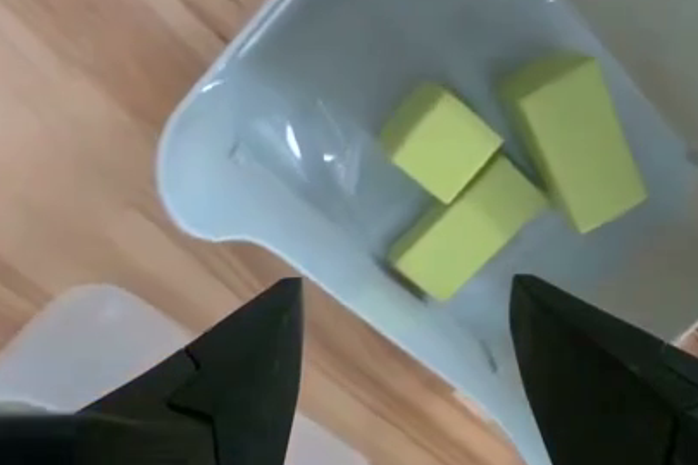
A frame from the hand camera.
Operator: Does reaching the lime green block located at x=440, y=142 mean moving the hand left or right?
A: right
B: left
Robot: A
Operator: depth of the lime green block located at x=440, y=142
A: 11 cm
B: 6 cm
C: 35 cm
D: 19 cm
Robot: D
